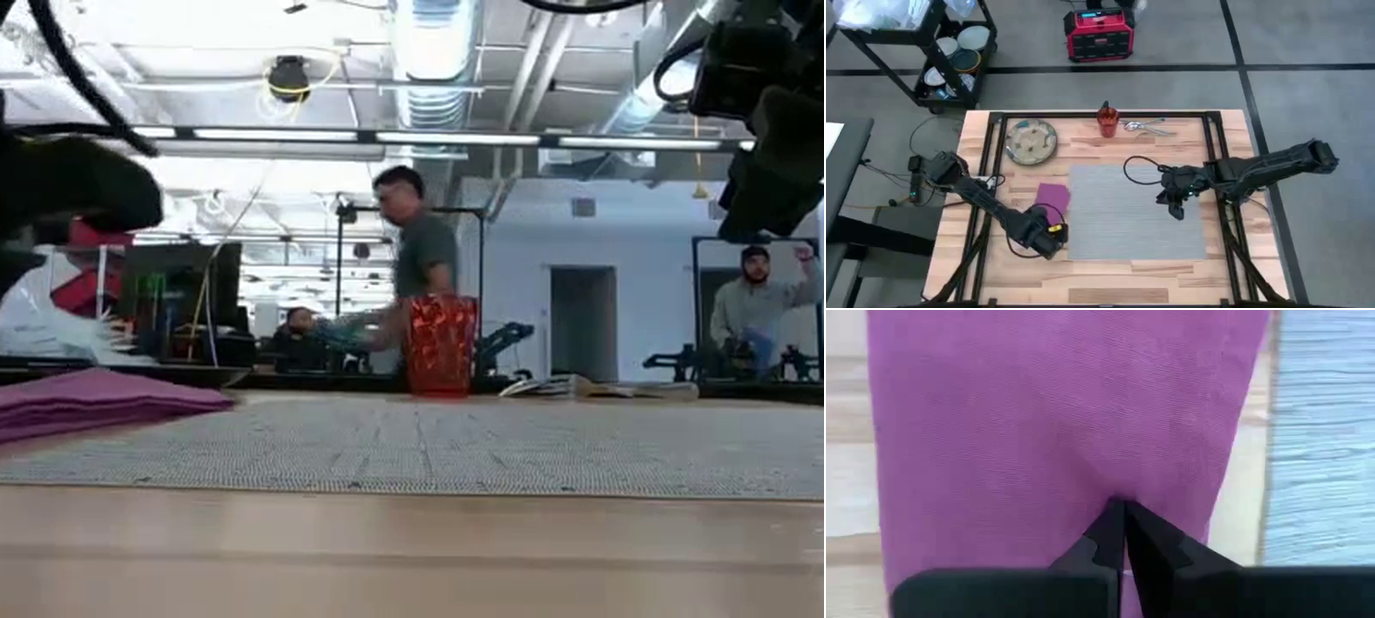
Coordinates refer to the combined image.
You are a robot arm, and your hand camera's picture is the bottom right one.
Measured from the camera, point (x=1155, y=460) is 10 cm away.
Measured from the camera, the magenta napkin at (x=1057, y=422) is 10 cm away.
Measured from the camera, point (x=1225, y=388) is 10 cm away.
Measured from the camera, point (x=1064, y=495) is 10 cm away.
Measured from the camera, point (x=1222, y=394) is 10 cm away.
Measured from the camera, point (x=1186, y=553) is 6 cm away.
